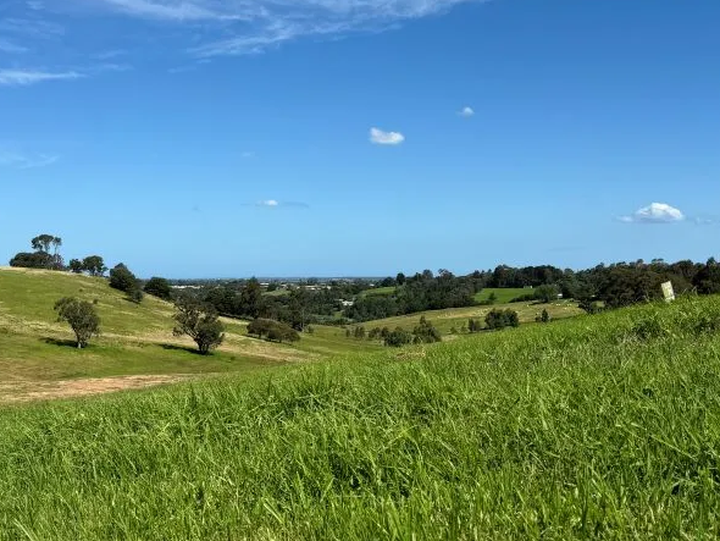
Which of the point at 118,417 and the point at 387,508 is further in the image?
the point at 118,417

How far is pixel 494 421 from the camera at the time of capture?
18.4 ft

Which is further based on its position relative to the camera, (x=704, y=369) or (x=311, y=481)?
(x=704, y=369)

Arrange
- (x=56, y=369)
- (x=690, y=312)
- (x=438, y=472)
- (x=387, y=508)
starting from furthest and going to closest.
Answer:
(x=56, y=369) → (x=690, y=312) → (x=438, y=472) → (x=387, y=508)

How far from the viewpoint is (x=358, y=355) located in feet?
56.5

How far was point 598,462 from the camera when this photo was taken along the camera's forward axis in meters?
4.48

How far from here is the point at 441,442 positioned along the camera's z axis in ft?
17.4

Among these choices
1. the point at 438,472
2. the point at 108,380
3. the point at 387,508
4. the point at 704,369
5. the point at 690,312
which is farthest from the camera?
the point at 108,380

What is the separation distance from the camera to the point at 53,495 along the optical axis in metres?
6.61

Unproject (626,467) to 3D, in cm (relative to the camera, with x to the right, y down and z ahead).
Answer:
(157, 115, 430)

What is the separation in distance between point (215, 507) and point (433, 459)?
152 cm

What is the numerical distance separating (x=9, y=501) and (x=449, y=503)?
479 centimetres

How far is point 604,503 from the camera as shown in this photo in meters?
3.76

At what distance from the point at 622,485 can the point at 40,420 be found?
10.7 meters

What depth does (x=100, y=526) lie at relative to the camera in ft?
16.0

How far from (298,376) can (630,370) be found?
531cm

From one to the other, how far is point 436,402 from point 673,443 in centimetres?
288

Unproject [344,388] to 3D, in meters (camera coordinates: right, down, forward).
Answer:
(-0.19, 1.47, 9.01)

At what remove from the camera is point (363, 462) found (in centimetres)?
528

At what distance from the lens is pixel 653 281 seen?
7546cm

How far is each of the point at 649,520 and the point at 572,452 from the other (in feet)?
4.31

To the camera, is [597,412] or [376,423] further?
[376,423]

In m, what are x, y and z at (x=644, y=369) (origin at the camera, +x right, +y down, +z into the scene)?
(2.58, 0.89, 6.54)
